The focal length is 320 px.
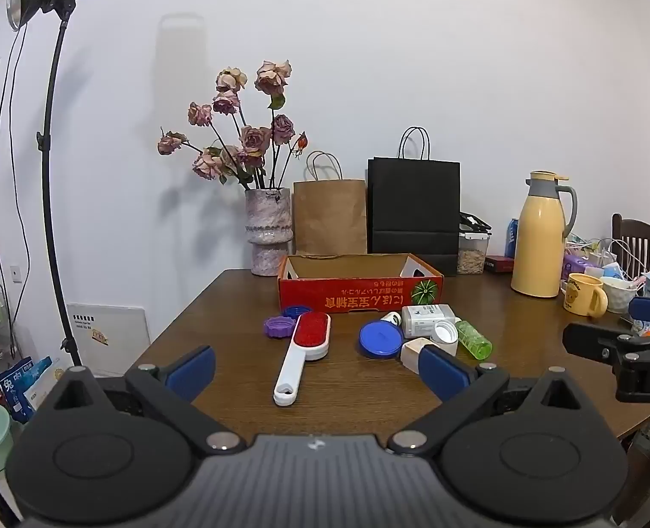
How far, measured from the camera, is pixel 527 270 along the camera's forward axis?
67.7cm

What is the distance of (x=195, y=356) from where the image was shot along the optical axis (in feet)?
0.381

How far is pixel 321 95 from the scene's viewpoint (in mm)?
859

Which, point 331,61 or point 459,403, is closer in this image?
point 459,403

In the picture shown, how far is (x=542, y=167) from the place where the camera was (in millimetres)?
911

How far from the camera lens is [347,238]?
0.877m

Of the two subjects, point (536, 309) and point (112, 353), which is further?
point (112, 353)

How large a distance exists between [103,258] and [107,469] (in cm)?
120.0

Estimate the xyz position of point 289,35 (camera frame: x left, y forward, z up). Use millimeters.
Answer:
(106, 807, 716)

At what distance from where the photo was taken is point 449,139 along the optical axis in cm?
89.2

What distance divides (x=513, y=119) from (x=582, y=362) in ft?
2.799

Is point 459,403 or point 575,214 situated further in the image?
point 575,214

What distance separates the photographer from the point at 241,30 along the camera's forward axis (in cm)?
79.6

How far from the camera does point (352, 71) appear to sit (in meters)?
0.840

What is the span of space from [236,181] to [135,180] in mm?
367

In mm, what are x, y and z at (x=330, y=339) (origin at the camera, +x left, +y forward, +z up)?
(-9, 508, -122)

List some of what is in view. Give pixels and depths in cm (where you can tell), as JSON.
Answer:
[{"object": "large blue lid", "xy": [380, 338], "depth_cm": 45.1}, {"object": "yellow thermos", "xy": [540, 236], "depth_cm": 64.2}, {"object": "white bottle", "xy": [426, 319], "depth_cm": 48.4}, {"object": "red cardboard box", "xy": [362, 294], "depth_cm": 60.3}, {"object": "light stand", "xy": [47, 197]}, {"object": "green bottle", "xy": [473, 339], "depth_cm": 43.2}]

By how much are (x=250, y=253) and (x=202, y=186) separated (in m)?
0.263
